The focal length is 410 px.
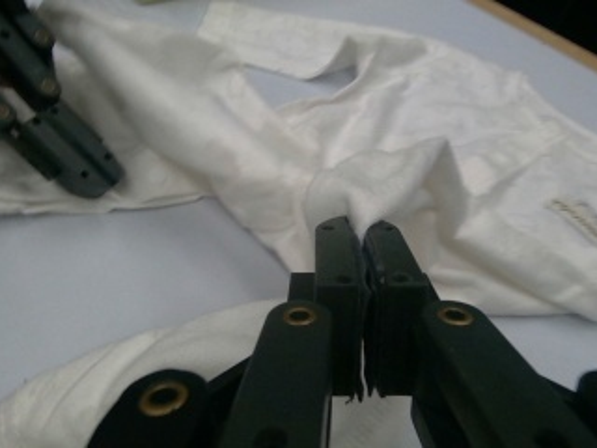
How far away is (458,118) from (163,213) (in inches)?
8.27

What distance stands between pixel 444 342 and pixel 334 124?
0.701 feet

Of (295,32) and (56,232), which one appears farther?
(295,32)

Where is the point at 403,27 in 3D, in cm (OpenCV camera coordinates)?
(9.9, -18.5, 37.5)

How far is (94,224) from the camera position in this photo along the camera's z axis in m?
0.19

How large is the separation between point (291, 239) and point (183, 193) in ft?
0.21

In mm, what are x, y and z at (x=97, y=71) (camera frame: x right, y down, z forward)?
(-92, -70, 190)

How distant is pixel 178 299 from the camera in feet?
0.57

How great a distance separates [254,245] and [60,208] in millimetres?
93

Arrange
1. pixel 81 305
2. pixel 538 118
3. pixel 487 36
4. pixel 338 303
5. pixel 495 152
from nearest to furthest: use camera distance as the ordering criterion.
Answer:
pixel 338 303
pixel 81 305
pixel 495 152
pixel 538 118
pixel 487 36

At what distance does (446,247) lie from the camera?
0.637ft

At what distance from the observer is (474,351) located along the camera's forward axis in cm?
6.1

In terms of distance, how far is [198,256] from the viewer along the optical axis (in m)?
0.19

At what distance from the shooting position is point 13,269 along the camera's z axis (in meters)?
0.18

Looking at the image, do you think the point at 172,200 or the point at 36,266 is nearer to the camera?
the point at 36,266

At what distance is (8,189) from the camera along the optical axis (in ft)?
0.64

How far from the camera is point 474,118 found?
0.29 m

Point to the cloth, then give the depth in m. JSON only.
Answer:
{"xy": [487, 187], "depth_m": 0.236}
